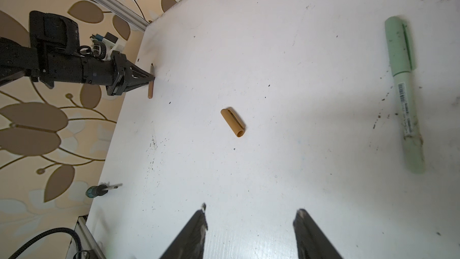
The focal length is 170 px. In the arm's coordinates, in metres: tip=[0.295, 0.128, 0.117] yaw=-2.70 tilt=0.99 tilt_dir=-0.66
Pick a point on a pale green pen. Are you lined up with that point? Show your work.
Pale green pen: at (399, 43)
Going straight down, the gripper lands at: (307, 206)
Offset right in the image ≈ 0.106 m
Offset up in the image ≈ 0.133 m
Image right, in the arm's axes = (cos(yaw), sin(yaw)) = (cos(-2.70), sin(-2.70)) = (-0.904, -0.427)
Image up, in the arm's axes = (-sin(yaw), cos(yaw)) = (0.427, -0.904)
Move = offset right × image right + offset up × image up = 0.106 × (-0.904, -0.427) + 0.133 × (0.427, -0.904) = (-0.039, -0.165) m
Goal = tip + move = (0.295, 0.128) + (-0.039, -0.165) = (0.256, -0.037) m
Distance to move = √((-0.039)² + (-0.165)²) = 0.170 m
Lined up (within 0.02 m)? 0.170 ≥ 0.02, so no
